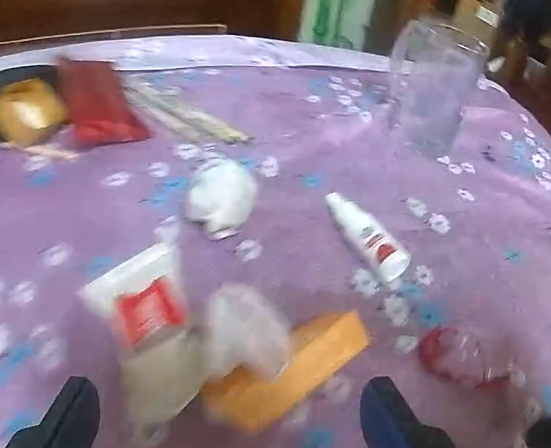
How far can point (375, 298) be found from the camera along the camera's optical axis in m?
0.356

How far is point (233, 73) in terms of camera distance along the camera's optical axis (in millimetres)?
598

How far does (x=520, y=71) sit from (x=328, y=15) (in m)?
2.488

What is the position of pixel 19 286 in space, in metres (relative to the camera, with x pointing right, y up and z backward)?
(-0.193, -0.045, -0.298)

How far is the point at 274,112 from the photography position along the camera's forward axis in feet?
1.757

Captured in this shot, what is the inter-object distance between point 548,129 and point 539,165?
208.1 cm

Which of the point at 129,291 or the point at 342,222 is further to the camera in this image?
the point at 342,222

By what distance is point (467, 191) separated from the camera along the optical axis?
0.492 meters

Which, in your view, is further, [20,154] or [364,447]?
[20,154]

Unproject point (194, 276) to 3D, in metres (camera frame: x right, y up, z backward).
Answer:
(-0.062, -0.040, -0.337)

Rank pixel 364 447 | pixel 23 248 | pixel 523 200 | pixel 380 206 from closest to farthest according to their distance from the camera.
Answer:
pixel 364 447
pixel 23 248
pixel 380 206
pixel 523 200

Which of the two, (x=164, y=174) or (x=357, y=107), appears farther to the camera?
(x=357, y=107)

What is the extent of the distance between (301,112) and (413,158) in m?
0.147

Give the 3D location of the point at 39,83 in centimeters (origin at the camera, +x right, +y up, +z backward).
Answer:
(-24.7, 15.7, -42.0)

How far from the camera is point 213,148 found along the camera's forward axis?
458mm

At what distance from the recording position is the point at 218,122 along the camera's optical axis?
49.3 centimetres

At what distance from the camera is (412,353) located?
1.051 feet

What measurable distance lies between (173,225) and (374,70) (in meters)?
0.459

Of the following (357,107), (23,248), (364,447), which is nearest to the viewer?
(364,447)

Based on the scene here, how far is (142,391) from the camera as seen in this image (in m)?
0.240

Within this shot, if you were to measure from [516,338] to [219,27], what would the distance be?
27.86 inches

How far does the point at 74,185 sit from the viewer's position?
0.386m

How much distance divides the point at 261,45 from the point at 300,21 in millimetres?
256
